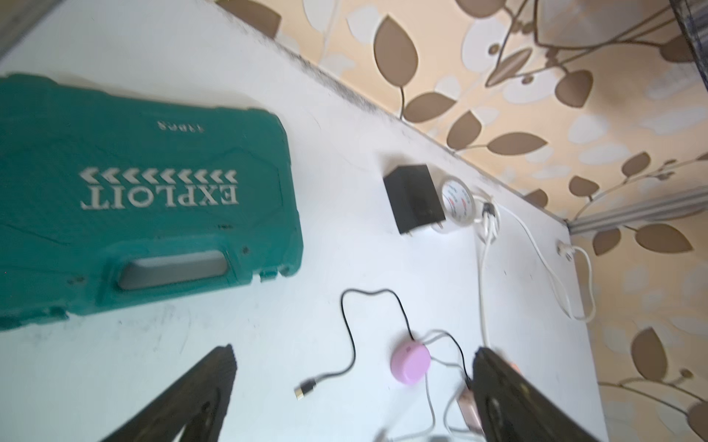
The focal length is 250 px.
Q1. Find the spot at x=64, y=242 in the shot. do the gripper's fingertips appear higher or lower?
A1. Lower

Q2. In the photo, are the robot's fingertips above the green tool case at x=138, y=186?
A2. No

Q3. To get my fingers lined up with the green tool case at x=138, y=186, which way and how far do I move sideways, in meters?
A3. 0.197 m left

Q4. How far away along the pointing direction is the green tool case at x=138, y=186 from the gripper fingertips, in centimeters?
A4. Approximately 15.3 cm

